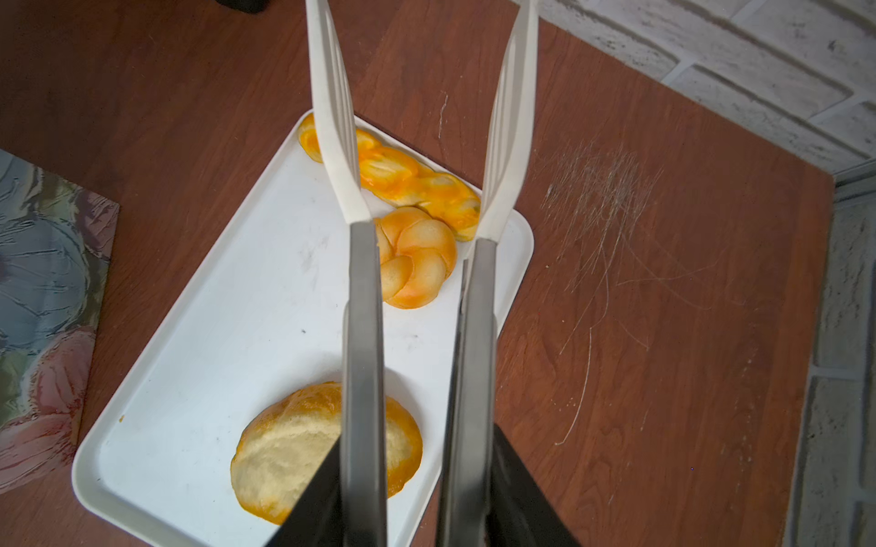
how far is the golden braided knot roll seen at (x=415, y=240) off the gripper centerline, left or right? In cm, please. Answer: left by 0.9 cm
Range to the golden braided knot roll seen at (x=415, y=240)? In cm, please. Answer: 27.1 cm
